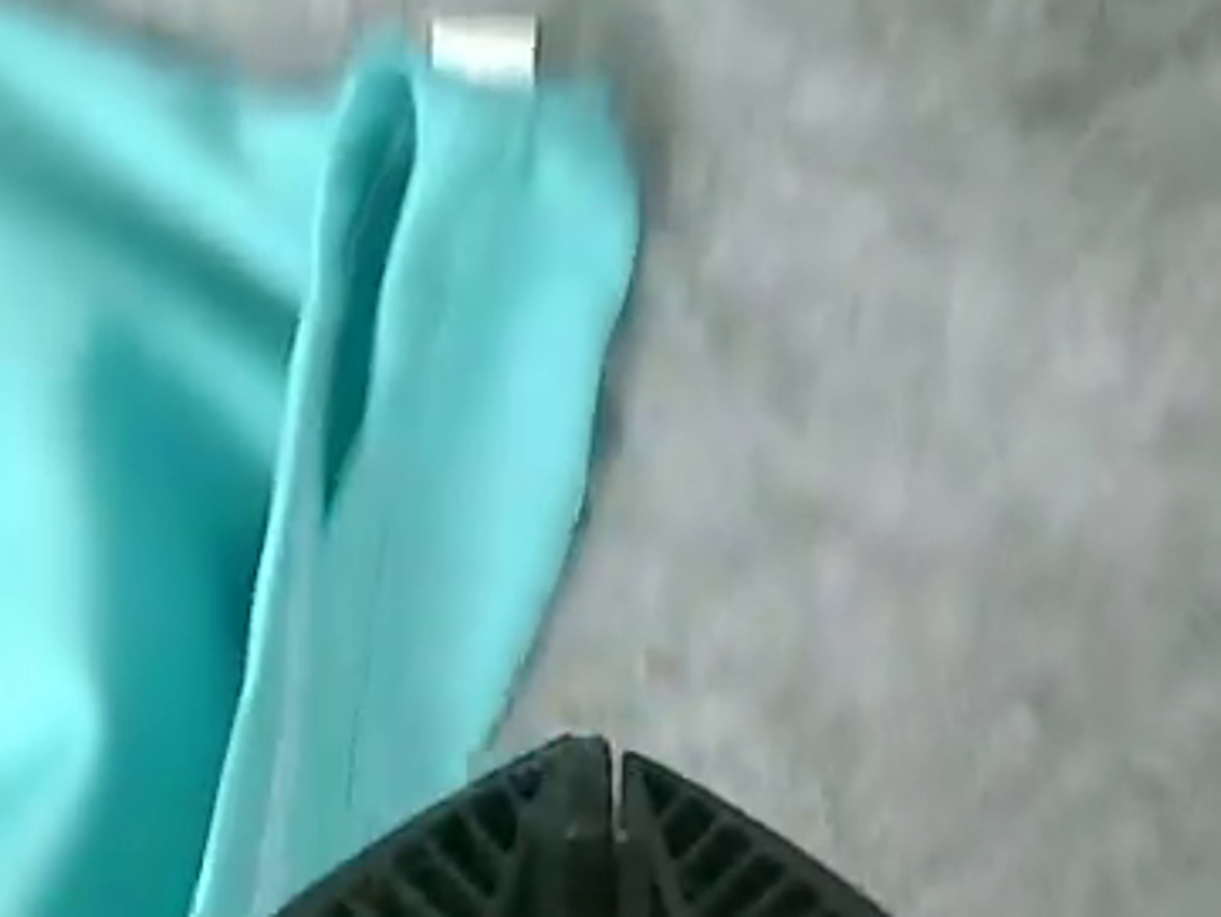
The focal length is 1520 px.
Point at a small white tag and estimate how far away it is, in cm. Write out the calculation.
Pixel: (485, 52)
Edges: (431, 50), (536, 50)
Span in pixels = 536 − 431 = 105 px
Real span ≈ 1.4 cm
Depth = focal length × real span / span in pixels = 1520 × 1.4 / 105 = 20.3 cm
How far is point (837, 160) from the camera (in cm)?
20.9
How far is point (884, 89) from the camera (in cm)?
20.7
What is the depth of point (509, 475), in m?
0.213
